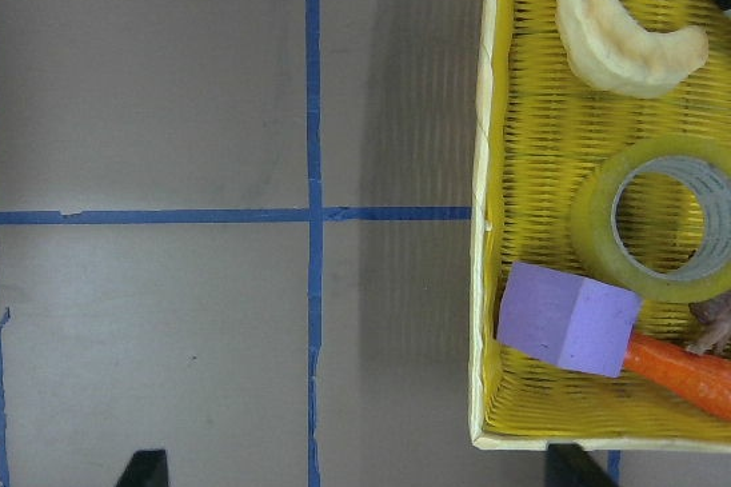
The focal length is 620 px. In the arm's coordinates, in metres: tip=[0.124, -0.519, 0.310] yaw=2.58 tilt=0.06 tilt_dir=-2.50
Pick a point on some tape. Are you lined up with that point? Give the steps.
Tape: pixel (694, 162)
Spot straight below the gripper: (317, 295)
Error right in the image ≈ 0.249 m
Error up in the image ≈ 0.091 m
Image right, in the arm's axes = (cos(yaw), sin(yaw)) = (cos(2.58), sin(2.58)) = (-0.846, 0.533)
Image up, in the arm's axes = (-sin(yaw), cos(yaw)) = (-0.533, -0.846)
Move = error right * image right + error up * image up = 0.249 * (-0.846, 0.533) + 0.091 * (-0.533, -0.846) = (-0.259, 0.056) m
Goal = tip + move = (0.124, -0.519) + (-0.259, 0.056) = (-0.135, -0.463) m
Distance to move = sqrt((-0.259)^2 + 0.056^2) = 0.265 m
Lined up (within 0.02 m)? 0.265 >= 0.02, so no
